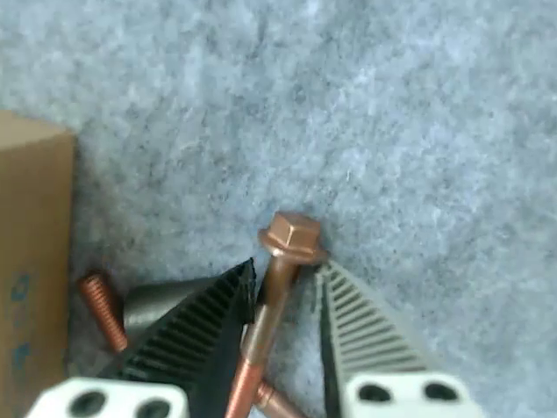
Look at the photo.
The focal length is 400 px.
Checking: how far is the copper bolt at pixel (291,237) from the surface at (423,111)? about 4.9 cm
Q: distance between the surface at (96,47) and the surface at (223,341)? about 8.4 cm
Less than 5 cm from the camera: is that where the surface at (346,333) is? no
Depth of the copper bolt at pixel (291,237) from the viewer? about 10.8 cm
